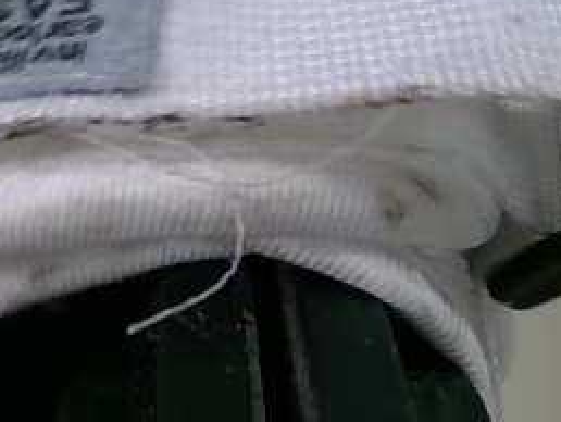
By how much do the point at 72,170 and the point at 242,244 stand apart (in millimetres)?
14

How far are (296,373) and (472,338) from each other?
18mm

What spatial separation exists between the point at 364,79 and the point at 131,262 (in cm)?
2.1

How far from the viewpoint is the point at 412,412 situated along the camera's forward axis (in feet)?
0.21

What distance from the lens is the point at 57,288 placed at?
62mm

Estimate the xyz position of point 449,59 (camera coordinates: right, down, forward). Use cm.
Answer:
(1.2, -1.1, 6.2)

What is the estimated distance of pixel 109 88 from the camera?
6.0cm

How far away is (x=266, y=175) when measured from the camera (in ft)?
0.21

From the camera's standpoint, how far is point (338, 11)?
0.216 ft

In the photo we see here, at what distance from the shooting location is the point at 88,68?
0.200 feet

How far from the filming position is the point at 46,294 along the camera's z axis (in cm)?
6.2

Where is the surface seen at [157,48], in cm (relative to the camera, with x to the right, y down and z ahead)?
(-0.9, -1.2, 6.2)

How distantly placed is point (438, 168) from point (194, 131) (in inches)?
0.87

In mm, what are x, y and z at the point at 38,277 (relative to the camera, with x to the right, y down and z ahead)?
(-18, 5, 62)

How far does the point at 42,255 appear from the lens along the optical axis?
0.06m

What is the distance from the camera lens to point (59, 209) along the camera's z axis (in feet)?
0.20

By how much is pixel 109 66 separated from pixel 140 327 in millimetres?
19

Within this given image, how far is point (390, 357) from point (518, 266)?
0.03 m
